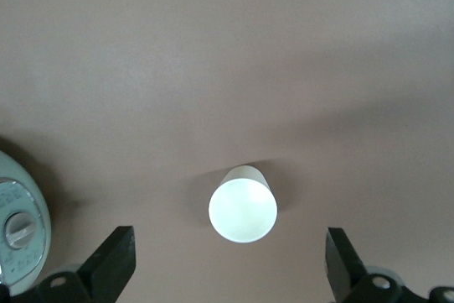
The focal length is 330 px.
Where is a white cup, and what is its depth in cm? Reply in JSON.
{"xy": [243, 208], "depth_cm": 36.6}
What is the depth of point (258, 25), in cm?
41.1
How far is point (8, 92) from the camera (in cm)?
42.6
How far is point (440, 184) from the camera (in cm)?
44.6
